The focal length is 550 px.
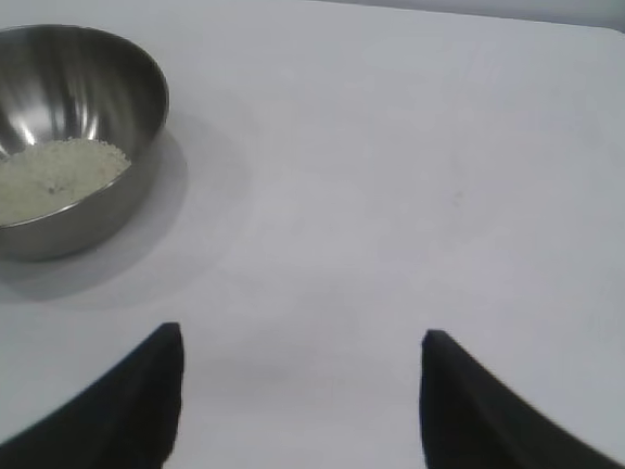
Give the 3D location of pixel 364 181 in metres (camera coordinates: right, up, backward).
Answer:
(0.043, 0.044, -0.464)

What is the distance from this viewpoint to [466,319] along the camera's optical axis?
1.254 ft

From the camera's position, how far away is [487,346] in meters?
0.370

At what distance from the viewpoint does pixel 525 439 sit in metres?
0.081

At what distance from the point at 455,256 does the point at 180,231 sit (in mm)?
208

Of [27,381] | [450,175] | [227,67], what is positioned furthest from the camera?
[227,67]

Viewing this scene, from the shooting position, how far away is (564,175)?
1.554 ft

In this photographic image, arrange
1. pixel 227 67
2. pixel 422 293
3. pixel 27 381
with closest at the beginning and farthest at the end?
pixel 27 381 < pixel 422 293 < pixel 227 67

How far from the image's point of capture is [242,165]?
47.3 cm

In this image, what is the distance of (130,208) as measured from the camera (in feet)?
1.306

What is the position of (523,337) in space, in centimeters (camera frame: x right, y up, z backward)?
(14.0, -6.8, -37.6)

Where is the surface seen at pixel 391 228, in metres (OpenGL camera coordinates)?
(0.061, 0.005, -0.432)

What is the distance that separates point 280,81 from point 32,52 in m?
0.220

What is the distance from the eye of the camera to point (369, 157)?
482mm

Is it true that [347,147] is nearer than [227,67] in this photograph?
Yes

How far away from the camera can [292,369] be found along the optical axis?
356 mm

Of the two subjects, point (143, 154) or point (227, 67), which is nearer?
point (143, 154)

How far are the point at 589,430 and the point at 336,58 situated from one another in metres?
0.409

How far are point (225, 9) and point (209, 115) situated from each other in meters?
0.193

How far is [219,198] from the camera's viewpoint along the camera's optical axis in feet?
1.473

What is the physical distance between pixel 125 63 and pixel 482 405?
1.453 ft

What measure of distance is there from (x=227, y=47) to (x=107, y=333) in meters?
0.345

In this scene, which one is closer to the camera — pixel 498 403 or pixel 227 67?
pixel 498 403
